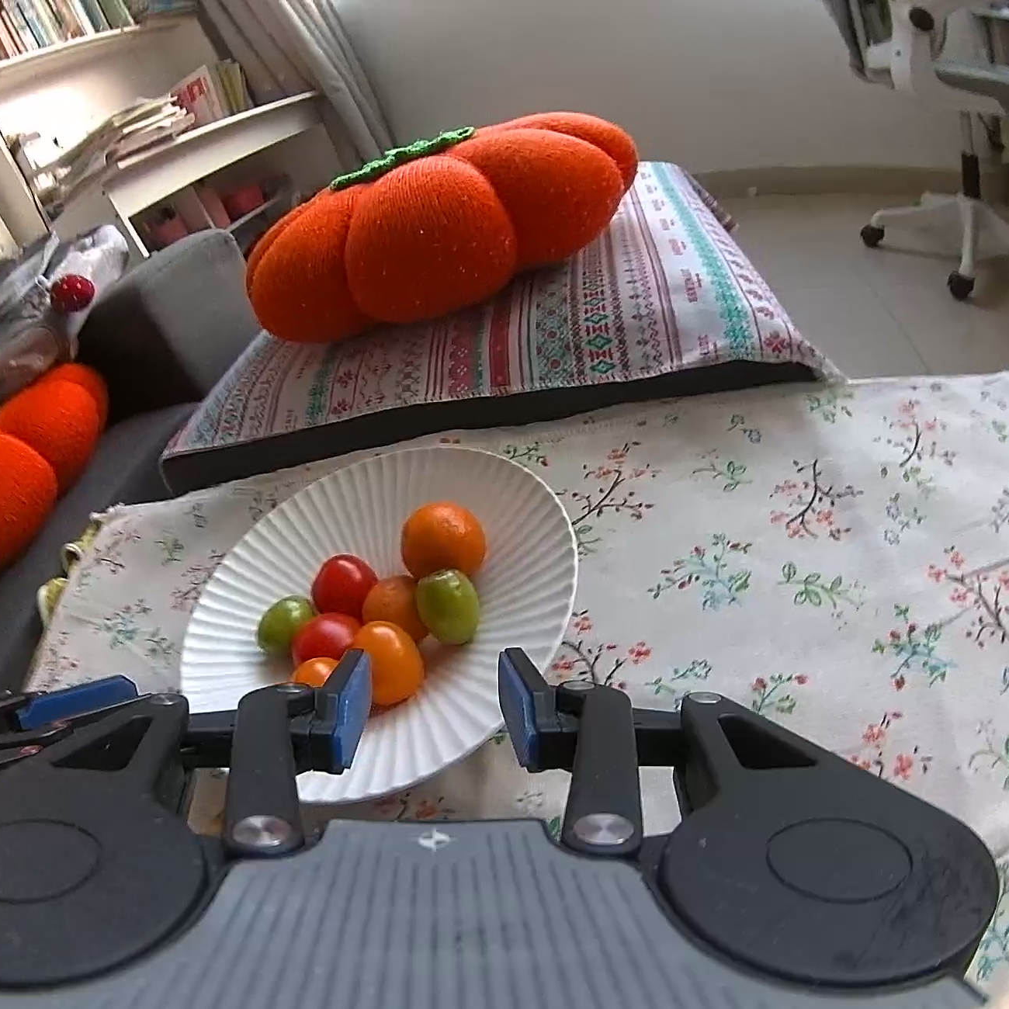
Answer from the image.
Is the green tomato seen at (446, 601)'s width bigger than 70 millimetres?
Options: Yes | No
No
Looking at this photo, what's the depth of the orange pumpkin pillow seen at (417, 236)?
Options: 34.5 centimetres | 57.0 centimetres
34.5 centimetres
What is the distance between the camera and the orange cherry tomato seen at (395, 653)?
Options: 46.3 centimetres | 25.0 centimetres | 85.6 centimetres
25.0 centimetres
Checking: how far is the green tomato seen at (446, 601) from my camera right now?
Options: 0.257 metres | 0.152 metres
0.257 metres
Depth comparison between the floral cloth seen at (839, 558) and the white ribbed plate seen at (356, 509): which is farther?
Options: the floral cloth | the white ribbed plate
the white ribbed plate
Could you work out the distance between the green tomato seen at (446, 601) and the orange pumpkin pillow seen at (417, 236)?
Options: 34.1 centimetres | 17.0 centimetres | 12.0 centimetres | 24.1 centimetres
24.1 centimetres
